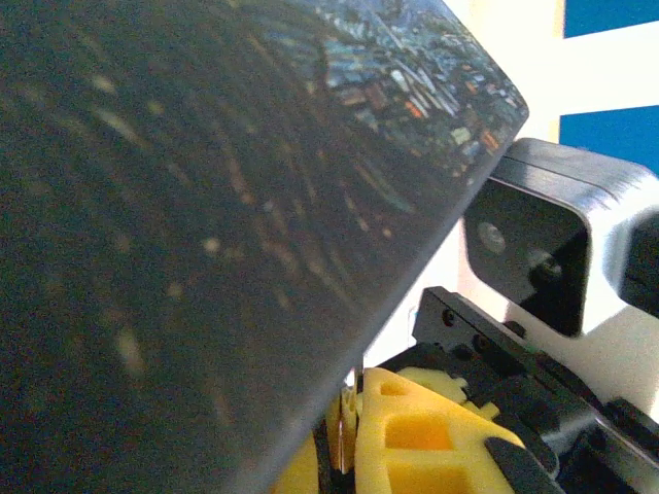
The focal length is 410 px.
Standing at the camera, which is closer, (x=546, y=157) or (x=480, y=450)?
(x=480, y=450)

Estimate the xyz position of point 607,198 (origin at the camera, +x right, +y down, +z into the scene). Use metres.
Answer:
(0.061, -0.011, 0.089)

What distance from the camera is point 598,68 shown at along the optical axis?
56.6 cm

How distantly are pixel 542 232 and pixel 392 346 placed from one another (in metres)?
0.307

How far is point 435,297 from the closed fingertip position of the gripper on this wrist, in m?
0.084

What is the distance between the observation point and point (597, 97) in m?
0.567

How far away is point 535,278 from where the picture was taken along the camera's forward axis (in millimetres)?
114

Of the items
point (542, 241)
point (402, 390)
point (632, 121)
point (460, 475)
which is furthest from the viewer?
point (632, 121)

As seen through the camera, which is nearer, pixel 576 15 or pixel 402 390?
pixel 402 390

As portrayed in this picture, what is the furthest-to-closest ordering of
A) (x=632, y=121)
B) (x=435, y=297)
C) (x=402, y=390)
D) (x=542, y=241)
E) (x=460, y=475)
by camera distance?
(x=632, y=121) → (x=435, y=297) → (x=542, y=241) → (x=402, y=390) → (x=460, y=475)

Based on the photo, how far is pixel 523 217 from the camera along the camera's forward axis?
0.106 m

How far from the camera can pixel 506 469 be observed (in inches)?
2.20

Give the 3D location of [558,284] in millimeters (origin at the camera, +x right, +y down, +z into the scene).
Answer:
(61, 10, 107)

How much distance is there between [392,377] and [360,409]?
14mm

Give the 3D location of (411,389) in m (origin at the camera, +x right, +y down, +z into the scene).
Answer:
(0.016, 0.029, 0.081)

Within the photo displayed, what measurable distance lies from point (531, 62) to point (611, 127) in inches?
5.87

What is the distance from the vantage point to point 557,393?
124 millimetres

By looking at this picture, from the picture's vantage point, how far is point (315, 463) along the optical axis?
0.197 ft

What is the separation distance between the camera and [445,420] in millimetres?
70

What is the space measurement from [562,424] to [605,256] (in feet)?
0.172

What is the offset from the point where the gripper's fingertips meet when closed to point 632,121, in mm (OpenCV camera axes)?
(413, -205, 454)

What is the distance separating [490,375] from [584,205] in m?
0.072

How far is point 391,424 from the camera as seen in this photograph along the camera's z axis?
0.070 metres

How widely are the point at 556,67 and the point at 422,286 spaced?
404mm

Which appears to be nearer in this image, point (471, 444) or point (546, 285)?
point (471, 444)

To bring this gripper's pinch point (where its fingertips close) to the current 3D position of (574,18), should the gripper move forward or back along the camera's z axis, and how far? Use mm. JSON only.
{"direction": "forward", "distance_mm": 485}

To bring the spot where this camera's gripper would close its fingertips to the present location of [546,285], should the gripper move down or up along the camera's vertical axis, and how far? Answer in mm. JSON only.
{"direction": "up", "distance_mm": 24}
